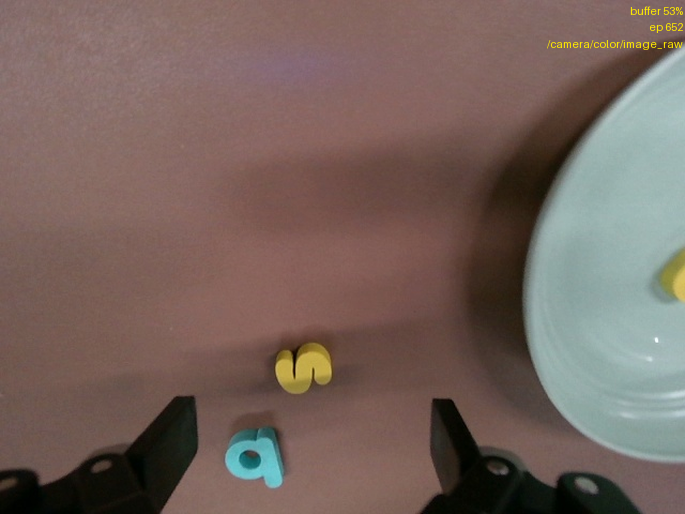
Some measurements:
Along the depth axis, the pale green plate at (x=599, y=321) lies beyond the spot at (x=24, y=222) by 0.033 metres.
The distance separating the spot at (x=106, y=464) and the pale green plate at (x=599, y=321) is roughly 0.204 metres.
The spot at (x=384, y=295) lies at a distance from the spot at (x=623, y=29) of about 0.140 metres.
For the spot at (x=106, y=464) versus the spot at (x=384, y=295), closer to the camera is the spot at (x=106, y=464).
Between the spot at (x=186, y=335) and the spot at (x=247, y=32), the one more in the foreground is the spot at (x=247, y=32).
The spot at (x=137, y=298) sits 0.175 metres from the camera.
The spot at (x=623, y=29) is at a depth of 0.158 metres.
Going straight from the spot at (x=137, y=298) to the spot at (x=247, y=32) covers 0.115 metres.
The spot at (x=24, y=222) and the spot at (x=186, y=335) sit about 0.077 metres from each other.
